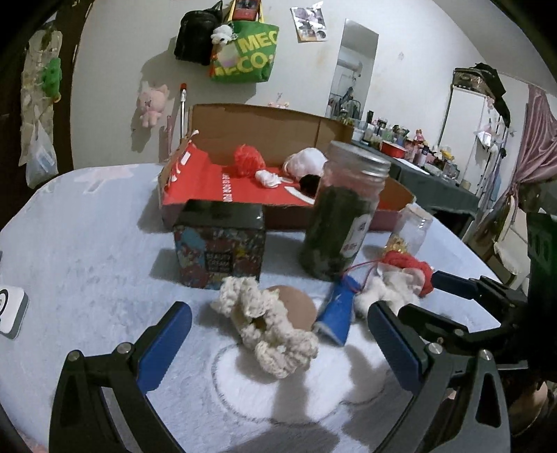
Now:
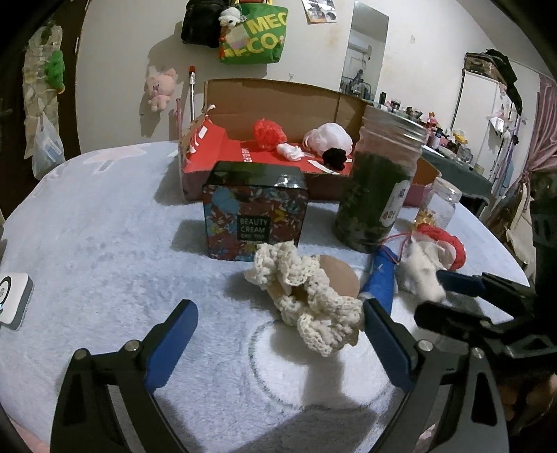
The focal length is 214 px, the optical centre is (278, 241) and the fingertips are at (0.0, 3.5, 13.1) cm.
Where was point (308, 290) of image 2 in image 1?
[267, 321]
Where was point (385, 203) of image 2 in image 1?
[345, 236]
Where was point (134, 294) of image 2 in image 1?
[117, 316]
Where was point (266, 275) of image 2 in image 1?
[230, 306]
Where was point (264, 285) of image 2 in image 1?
[228, 314]
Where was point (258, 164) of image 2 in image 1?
[225, 203]
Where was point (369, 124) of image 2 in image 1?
[331, 161]
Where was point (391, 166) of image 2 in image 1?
[351, 202]
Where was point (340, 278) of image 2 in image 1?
[298, 309]
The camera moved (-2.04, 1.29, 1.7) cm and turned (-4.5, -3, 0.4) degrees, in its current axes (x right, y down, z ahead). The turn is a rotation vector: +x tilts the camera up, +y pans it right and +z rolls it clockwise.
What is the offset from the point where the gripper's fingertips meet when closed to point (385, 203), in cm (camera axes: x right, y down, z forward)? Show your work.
Same point in image 1: (345, 236)
Lens distortion: too large to triangulate
Estimated depth ~ 15.7 cm
Right of the camera ~ 8.7 cm
Down from the camera ~ -3.1 cm
Offset = (right, down, depth) - fingertips = (8.7, -3.1, 15.7) - (0.0, 3.5, 13.1) = (8.7, -6.6, 2.6) cm
Would closing now pinch that exact spot? no
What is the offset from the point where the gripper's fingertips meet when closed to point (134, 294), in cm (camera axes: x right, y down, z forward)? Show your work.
Same point in image 1: (117, 316)
Lens distortion: too large to triangulate
Estimated depth ~ 12.2 cm
Right of the camera ~ -10.2 cm
Down from the camera ~ 3.7 cm
Offset = (right, down, depth) - fingertips = (-10.2, 3.7, 12.2) - (0.0, 3.5, 13.1) = (-10.2, 0.2, -0.9) cm
Would closing now pinch that exact spot? no
